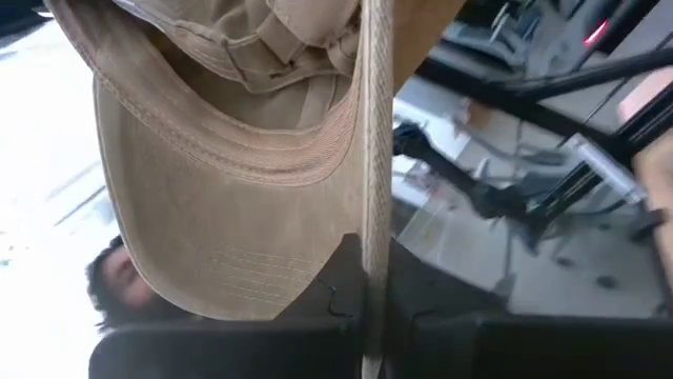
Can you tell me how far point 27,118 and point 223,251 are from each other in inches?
103.75

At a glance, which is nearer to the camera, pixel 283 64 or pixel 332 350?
pixel 332 350

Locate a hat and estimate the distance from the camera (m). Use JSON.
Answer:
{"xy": [222, 180], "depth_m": 0.177}

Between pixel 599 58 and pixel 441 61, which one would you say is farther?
pixel 599 58

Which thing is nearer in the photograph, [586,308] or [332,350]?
[332,350]

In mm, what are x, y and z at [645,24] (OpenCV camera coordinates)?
(724, -388, 786)

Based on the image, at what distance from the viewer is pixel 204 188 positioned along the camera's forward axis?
0.18 m

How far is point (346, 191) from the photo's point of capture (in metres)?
0.15

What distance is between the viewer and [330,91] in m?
0.17

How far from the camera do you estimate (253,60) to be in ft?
0.53

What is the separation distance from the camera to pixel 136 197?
0.552 feet

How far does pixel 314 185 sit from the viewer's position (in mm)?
161

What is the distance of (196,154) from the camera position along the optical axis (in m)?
0.18

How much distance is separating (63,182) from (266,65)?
2776mm

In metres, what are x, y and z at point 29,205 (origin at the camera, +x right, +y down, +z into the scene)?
(-1.883, 0.085, 2.095)

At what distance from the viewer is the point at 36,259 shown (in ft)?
6.54

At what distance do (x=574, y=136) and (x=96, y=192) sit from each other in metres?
2.58

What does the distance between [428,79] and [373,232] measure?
65.4cm
